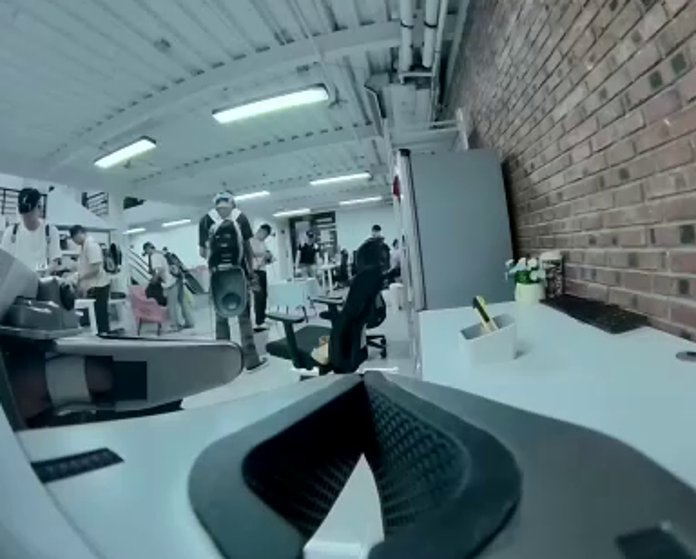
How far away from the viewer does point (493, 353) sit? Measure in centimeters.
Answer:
53.7 centimeters
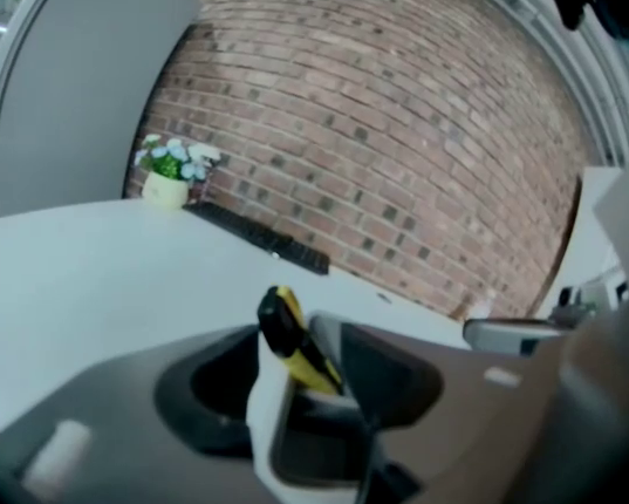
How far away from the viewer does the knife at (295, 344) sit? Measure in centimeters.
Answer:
9.2 centimeters
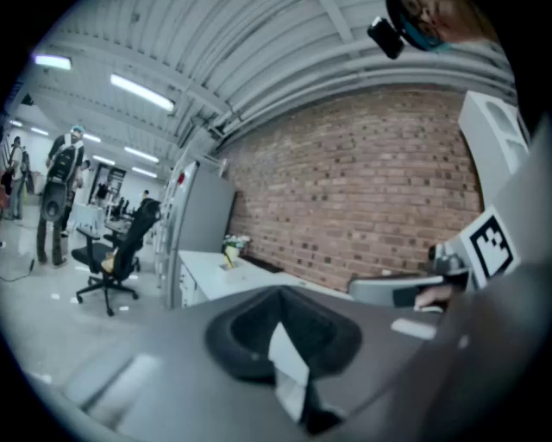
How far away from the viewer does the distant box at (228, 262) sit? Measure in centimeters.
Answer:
61.0 centimeters
